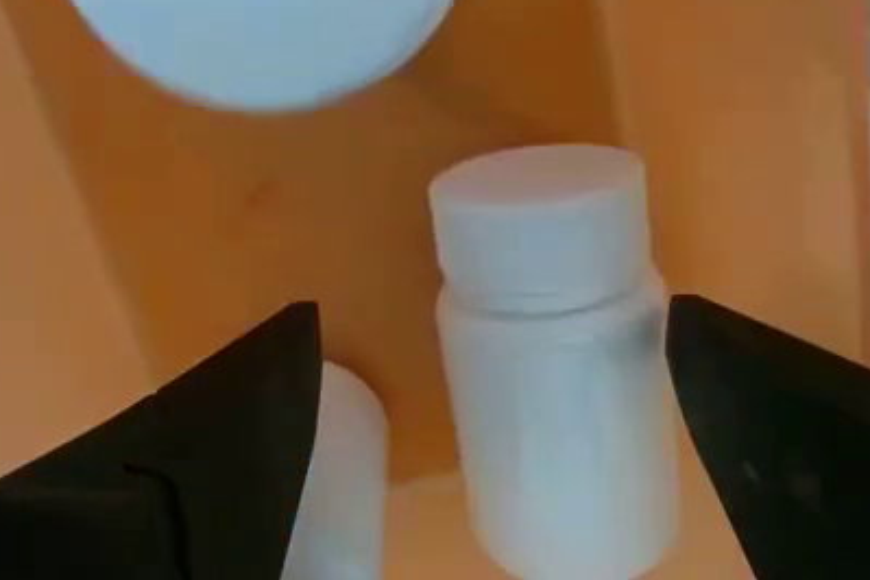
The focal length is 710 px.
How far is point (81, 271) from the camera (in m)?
0.139
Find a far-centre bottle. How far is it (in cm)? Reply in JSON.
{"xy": [552, 299], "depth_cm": 9.9}
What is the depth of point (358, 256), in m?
0.138
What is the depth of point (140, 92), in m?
0.127
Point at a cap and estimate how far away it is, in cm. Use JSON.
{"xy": [541, 236], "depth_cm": 9.7}
